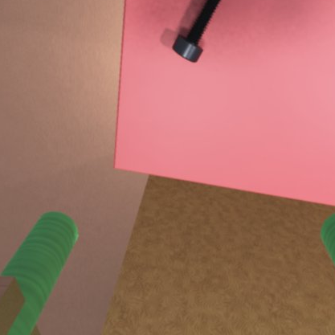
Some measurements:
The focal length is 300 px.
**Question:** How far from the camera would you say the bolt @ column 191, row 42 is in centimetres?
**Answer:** Approximately 23cm

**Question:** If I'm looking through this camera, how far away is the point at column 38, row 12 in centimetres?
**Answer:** Approximately 104cm

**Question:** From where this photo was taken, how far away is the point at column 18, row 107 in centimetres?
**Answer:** Approximately 121cm

